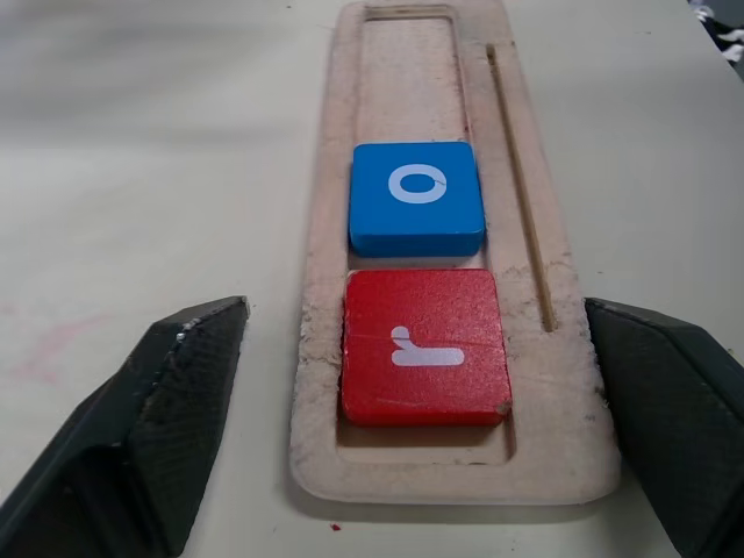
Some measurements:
Width-wise, the red tile comes in at 0.031 m.
Going straight from the red tile located at x=424, y=355 to the wooden tray located at x=424, y=70 covers 0.106 m.
Between the wooden tray and the red tile, the object deeper in the scene is the wooden tray.
